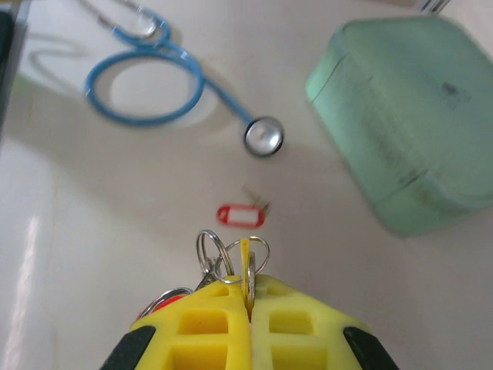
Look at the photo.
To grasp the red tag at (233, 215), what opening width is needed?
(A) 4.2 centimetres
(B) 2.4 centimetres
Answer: B
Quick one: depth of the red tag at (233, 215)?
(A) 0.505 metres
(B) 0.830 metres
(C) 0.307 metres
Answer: C
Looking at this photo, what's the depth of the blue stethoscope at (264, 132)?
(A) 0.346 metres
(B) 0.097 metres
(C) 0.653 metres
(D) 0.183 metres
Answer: A
